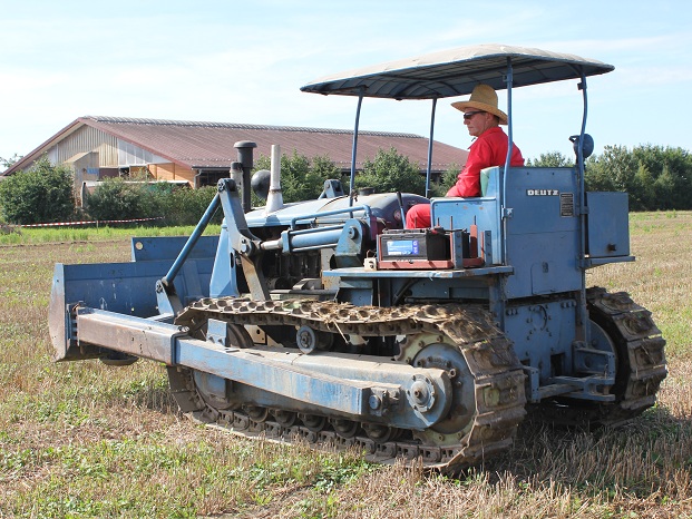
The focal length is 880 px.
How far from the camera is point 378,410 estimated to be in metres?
6.19

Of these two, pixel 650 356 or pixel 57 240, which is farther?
pixel 57 240

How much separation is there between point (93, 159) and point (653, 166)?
4002cm

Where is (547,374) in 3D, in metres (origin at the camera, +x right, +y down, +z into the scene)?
(1.57, 0.90, 6.88)

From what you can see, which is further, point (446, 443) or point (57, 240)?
point (57, 240)

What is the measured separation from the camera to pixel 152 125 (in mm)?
54240

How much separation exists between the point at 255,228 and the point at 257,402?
1.78 metres

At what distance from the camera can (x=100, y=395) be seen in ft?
28.2

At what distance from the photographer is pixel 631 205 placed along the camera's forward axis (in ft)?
195

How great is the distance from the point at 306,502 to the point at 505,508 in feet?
4.04

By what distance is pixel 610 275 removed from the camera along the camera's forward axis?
1740 centimetres

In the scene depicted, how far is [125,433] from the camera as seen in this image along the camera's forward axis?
7486 mm

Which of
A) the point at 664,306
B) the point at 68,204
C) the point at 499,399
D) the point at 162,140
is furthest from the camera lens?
the point at 162,140

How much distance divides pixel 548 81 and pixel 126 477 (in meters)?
4.72

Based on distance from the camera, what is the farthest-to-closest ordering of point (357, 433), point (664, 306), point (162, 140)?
1. point (162, 140)
2. point (664, 306)
3. point (357, 433)

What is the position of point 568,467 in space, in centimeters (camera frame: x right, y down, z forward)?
(157, 147, 622)

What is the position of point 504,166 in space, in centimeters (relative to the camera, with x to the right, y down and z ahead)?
(116, -68, 648)

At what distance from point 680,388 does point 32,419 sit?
590 cm

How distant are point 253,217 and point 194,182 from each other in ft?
127

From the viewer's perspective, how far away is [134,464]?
6327mm

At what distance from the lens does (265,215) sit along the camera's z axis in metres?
8.33

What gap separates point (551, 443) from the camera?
6.95 m

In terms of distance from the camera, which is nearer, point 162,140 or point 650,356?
point 650,356
